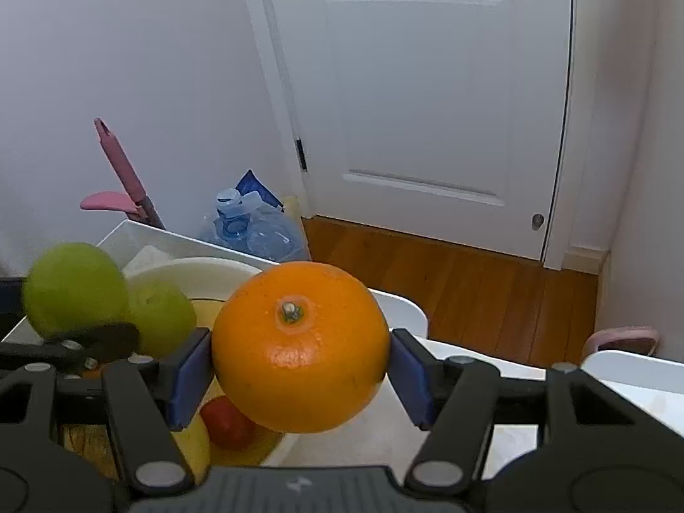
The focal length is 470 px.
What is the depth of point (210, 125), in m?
1.170
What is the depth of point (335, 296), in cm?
12.9
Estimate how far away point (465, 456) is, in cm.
6.0
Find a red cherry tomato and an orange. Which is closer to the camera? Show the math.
Red cherry tomato: pixel (229, 429), depth ≈ 24.6 cm
Orange: pixel (299, 346), depth ≈ 11.9 cm
Depths: 11.9 < 24.6
Closer to the camera: orange
